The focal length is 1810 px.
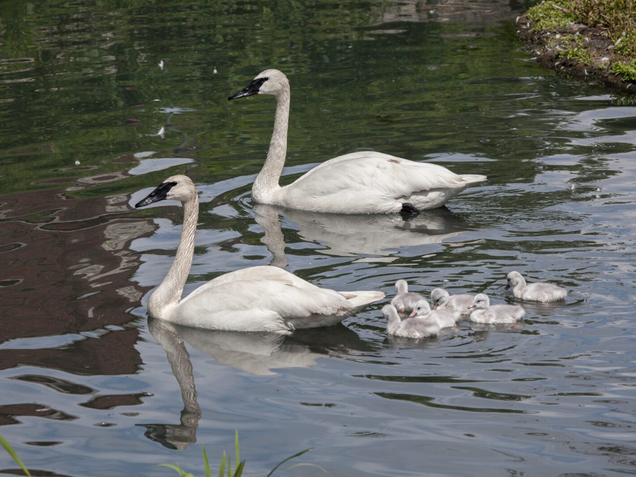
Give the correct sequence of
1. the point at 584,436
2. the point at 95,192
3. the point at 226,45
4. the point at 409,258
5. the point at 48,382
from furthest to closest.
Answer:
the point at 226,45, the point at 95,192, the point at 409,258, the point at 48,382, the point at 584,436

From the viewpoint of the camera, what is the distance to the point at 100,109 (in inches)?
1170

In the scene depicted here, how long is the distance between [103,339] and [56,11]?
106 ft

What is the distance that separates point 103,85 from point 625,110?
34.8ft

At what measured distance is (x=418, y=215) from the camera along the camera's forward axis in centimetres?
2012

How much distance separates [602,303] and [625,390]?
256 centimetres

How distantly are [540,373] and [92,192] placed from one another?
11028 mm

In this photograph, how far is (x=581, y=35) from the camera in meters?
32.9

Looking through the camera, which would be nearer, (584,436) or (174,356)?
(584,436)

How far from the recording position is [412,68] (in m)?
32.6

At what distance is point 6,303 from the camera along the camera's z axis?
51.9 feet

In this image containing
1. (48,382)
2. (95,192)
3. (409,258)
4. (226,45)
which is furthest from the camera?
(226,45)

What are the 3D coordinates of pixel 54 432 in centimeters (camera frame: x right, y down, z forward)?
(-168, 123, 1149)

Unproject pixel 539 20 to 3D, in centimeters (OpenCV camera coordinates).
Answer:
(442, -436, 3612)

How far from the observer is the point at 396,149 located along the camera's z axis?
23.9 meters

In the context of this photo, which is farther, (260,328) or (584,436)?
(260,328)

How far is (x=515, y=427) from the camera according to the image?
10.9m

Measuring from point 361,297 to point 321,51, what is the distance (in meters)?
22.6

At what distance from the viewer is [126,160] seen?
24502 millimetres

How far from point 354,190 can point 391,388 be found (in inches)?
323

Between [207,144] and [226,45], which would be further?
[226,45]

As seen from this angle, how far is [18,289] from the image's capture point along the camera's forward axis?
16.4 m

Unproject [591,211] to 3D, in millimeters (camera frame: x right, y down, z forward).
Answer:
(2784, -277, 18375)
